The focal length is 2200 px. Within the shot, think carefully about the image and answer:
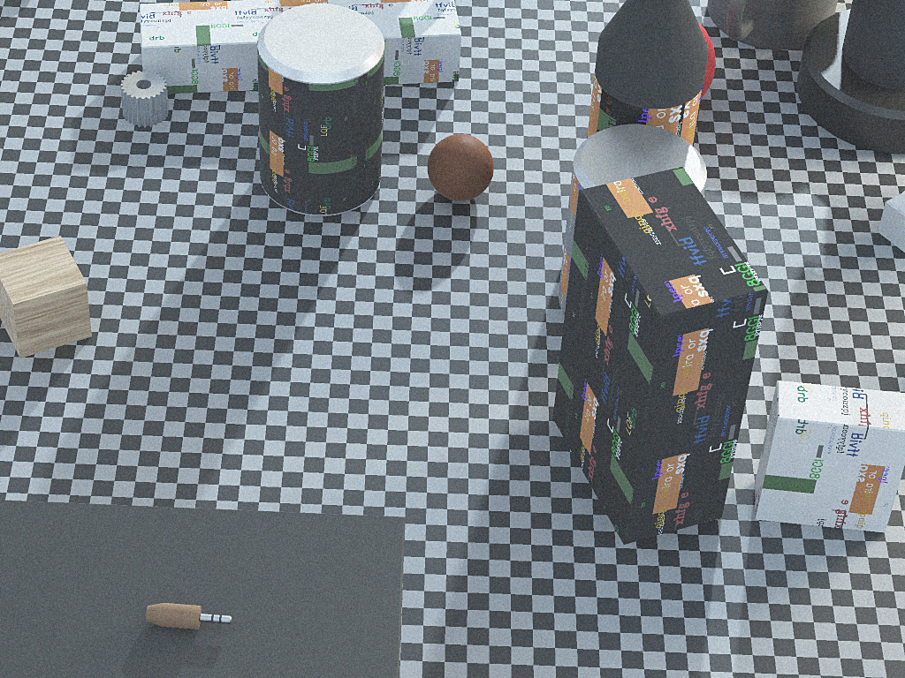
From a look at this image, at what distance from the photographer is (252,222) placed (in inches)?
52.28

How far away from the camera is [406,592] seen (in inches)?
44.69

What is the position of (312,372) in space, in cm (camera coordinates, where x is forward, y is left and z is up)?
(124.3, 7.9, -1.9)

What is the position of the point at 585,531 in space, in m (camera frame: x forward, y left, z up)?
(1.170, -0.071, -0.102)

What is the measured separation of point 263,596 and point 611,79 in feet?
1.329

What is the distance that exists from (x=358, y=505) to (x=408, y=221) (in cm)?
22.8

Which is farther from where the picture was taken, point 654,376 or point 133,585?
point 654,376

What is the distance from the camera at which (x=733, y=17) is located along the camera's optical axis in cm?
141.9

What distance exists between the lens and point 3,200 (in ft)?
4.369

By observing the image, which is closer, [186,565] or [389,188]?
[186,565]

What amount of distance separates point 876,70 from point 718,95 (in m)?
0.106

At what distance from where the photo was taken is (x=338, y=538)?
1.002 metres

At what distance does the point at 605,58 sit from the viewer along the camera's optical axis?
48.54 inches

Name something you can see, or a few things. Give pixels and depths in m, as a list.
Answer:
- gear (144,98): 1.370 m
- can (320,109): 1.270 m

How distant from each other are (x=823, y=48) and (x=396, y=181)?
0.293 metres

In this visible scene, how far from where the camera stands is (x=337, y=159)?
129.9 cm

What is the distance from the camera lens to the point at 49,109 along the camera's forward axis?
1394 millimetres

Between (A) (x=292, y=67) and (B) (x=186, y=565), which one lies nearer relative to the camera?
(B) (x=186, y=565)
